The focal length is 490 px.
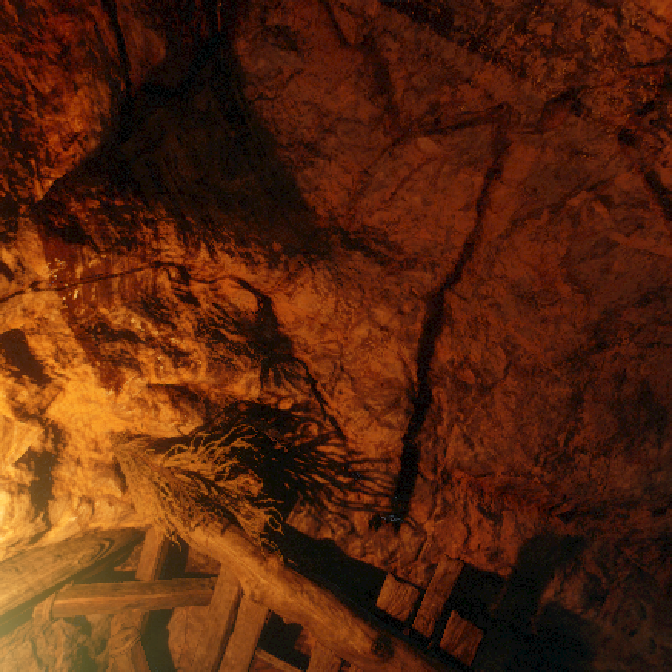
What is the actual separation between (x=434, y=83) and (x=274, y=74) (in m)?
1.19

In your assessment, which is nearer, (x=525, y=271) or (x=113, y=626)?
(x=525, y=271)

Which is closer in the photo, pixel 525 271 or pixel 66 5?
pixel 66 5

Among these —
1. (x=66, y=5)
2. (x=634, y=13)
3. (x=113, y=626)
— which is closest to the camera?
(x=66, y=5)

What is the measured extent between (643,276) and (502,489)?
1814mm

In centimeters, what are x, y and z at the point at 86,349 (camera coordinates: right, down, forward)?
(-167, 10, 334)

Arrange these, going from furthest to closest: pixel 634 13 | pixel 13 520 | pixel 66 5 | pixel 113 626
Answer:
1. pixel 113 626
2. pixel 13 520
3. pixel 634 13
4. pixel 66 5

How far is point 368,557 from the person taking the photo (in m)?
3.95

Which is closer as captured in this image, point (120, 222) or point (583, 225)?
point (120, 222)

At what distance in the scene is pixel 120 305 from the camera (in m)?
3.53

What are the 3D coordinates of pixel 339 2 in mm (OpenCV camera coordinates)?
(23, -2292, 3480)

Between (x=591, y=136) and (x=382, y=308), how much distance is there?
176 centimetres

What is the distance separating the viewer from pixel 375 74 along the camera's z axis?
3.58m

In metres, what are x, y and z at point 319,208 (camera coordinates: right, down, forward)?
(-0.13, -0.98, 3.84)

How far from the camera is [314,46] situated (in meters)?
3.70

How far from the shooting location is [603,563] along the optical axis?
357cm

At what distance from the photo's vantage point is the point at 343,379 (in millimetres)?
3854

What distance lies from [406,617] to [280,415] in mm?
1723

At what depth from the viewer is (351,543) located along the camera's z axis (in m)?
3.96

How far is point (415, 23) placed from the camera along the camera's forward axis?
3.39 metres

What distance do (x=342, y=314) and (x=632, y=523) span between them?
2606 mm

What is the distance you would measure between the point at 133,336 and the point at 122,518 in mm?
1491

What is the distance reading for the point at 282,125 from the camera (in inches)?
150
